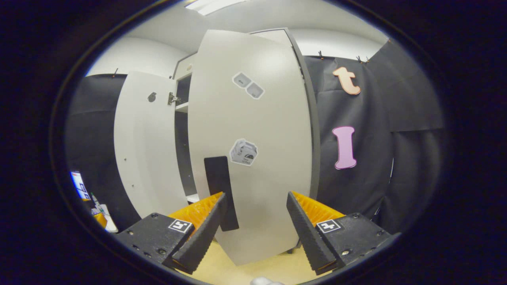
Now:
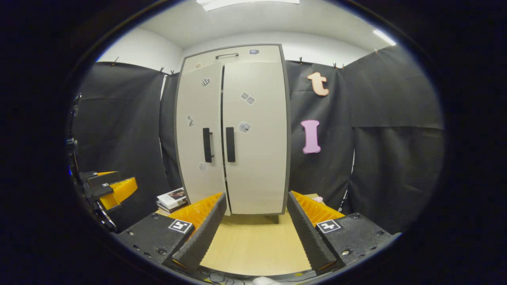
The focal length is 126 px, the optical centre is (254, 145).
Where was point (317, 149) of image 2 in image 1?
[353, 162]
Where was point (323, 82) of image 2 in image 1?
[352, 78]
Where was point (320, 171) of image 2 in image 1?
[354, 189]
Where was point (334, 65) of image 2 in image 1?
[358, 58]
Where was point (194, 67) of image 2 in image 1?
[185, 70]
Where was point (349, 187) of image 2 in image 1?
[383, 203]
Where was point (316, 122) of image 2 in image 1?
[350, 129]
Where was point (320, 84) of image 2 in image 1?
[349, 81]
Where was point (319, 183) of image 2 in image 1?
[351, 202]
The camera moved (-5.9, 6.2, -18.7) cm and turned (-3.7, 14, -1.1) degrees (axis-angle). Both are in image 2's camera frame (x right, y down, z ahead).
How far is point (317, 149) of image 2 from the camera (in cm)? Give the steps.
In image 1: (353, 162)
Lens distortion: too large to triangulate
Estimated depth: about 100.1 cm
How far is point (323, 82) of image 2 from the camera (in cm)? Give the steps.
In image 1: (352, 78)
Lens distortion: too large to triangulate
Estimated depth: about 91.8 cm
